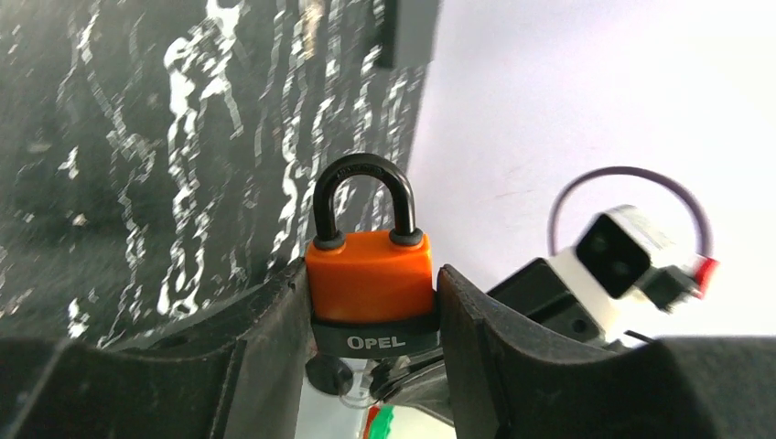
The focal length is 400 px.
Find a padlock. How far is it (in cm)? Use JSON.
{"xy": [375, 315], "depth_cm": 13.0}
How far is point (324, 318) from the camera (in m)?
0.13
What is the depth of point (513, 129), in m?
0.71
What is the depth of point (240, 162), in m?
0.35
